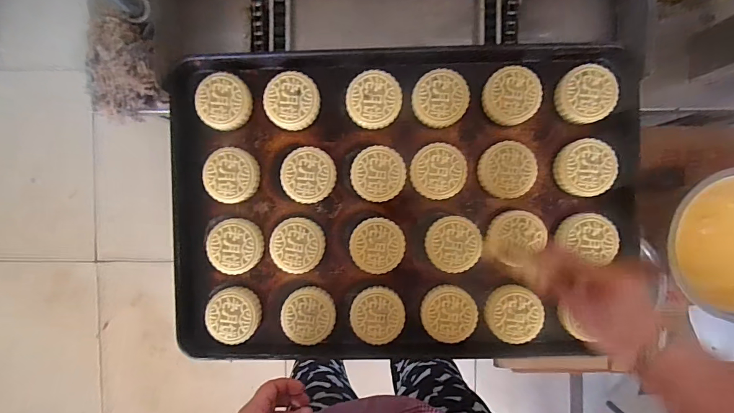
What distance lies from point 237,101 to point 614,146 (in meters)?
0.489

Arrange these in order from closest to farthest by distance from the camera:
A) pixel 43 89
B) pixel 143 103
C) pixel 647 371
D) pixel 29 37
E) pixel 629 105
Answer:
pixel 647 371 → pixel 629 105 → pixel 143 103 → pixel 29 37 → pixel 43 89

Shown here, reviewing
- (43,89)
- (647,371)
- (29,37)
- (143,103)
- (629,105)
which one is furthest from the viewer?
(43,89)

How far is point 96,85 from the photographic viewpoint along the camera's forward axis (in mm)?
547

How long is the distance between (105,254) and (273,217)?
97.6 centimetres

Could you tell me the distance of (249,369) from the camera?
1.223m

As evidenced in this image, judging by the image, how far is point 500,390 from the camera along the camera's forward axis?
1305 millimetres

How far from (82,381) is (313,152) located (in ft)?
4.312

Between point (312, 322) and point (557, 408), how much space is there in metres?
0.980

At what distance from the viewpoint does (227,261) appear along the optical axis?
0.509m

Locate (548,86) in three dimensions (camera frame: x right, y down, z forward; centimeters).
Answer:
(24.0, -15.8, 51.4)

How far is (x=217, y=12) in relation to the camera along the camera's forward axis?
1.952 feet

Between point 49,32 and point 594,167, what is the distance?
1.493 meters

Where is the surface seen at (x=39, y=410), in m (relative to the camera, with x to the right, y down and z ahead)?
(-1.082, 0.676, 1.292)

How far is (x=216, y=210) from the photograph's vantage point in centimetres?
54.4

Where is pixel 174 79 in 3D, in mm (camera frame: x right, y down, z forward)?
(-249, -165, 506)

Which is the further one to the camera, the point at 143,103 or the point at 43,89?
the point at 43,89

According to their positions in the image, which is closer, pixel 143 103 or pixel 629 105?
pixel 629 105

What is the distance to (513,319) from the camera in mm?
500

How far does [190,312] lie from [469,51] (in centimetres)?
51.0

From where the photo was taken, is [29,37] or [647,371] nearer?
[647,371]

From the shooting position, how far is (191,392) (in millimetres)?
1230

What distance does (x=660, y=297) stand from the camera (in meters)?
0.609
